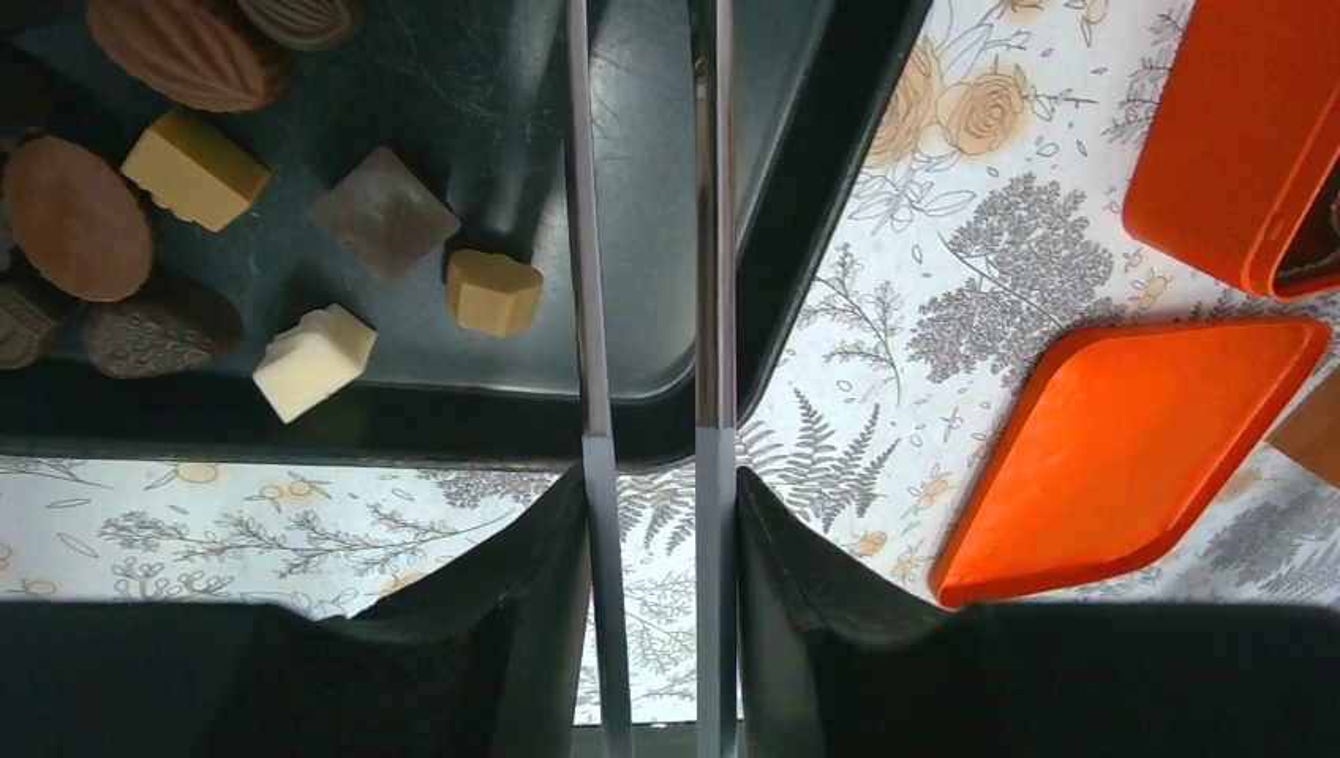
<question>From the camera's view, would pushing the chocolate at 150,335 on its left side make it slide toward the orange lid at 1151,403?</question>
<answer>yes</answer>
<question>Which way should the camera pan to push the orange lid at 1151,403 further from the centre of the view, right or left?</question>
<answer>left</answer>
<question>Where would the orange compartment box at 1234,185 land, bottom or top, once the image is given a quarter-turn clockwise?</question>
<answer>bottom</answer>
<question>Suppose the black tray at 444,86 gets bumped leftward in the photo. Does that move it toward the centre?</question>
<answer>no</answer>
